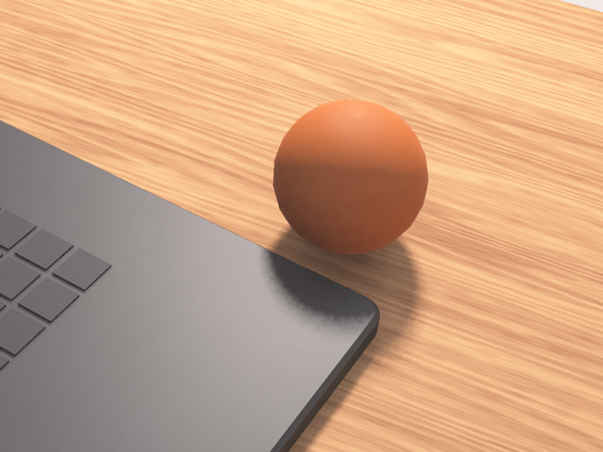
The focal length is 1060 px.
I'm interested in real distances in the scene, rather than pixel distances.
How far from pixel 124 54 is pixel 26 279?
0.170 metres

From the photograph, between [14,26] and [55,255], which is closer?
[55,255]

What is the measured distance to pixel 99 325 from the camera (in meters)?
0.391

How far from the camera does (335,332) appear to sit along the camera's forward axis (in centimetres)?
39.5

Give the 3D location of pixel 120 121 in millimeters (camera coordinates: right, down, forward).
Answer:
(-84, -49, 496)

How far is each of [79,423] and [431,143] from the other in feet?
0.724

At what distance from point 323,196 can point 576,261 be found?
11.9 centimetres

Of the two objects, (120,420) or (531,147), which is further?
(531,147)

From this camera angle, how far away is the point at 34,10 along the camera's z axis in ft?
1.832

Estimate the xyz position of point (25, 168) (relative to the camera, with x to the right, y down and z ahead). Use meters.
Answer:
(-0.117, -0.024, 0.451)

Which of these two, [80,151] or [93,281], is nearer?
[93,281]

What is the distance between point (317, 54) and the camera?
545mm

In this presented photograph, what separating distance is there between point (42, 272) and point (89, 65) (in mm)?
153

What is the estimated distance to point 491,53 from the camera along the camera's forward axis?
1.820ft

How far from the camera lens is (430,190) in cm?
47.4

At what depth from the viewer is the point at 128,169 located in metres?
0.473

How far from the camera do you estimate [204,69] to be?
0.530 m

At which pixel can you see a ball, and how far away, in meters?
[350, 176], 0.398 meters
